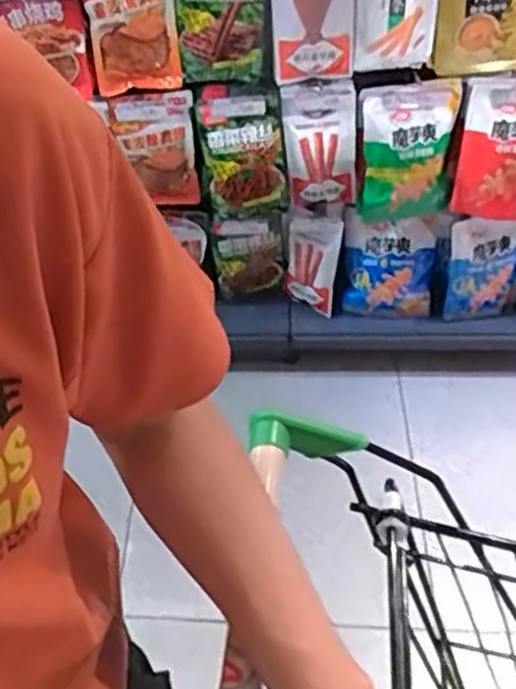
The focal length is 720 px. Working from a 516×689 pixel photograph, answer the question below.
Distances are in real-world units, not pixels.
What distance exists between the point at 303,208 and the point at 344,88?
297 mm

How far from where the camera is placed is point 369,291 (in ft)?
5.401

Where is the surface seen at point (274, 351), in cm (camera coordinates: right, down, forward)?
(3.6, 1.2, 175.0)

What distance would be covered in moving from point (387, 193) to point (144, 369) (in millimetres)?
1170

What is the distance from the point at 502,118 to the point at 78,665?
126.6cm

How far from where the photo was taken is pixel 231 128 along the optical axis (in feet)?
4.513

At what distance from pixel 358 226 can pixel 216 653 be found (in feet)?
2.935

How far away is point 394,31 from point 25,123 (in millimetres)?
1212

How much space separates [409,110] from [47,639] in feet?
3.939

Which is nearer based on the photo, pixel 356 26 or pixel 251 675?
pixel 251 675

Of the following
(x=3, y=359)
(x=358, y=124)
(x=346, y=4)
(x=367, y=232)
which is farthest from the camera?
(x=367, y=232)

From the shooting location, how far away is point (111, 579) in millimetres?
485

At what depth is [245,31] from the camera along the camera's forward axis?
4.161 ft

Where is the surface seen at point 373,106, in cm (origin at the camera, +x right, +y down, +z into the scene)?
(22.0, -45.6, 136.2)

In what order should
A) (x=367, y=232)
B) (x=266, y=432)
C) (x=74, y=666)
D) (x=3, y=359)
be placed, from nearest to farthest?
(x=3, y=359) → (x=74, y=666) → (x=266, y=432) → (x=367, y=232)

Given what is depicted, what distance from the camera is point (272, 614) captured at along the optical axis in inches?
16.86

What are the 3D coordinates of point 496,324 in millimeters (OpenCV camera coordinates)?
(539, -51, 1693)

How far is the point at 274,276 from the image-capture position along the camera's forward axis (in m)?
1.705

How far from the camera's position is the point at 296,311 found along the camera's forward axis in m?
1.712

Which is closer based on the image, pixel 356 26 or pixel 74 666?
pixel 74 666

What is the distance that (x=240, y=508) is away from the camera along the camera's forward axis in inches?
17.30

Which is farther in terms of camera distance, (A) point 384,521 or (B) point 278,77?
(B) point 278,77

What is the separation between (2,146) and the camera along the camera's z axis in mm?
218
